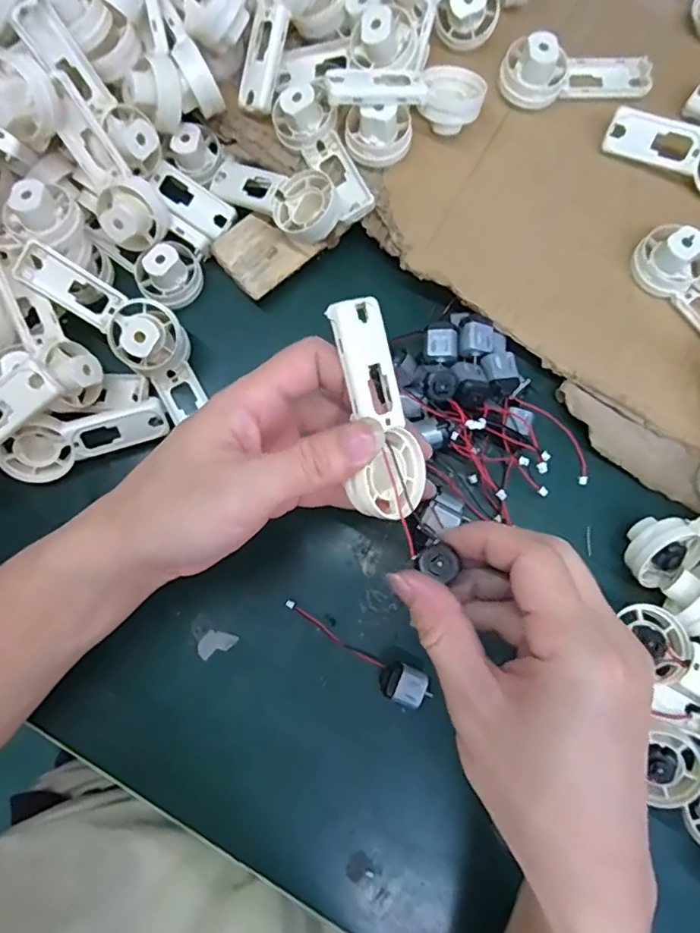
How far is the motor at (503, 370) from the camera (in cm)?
32.8
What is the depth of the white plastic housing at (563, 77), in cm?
34.6
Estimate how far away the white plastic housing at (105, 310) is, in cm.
32.4
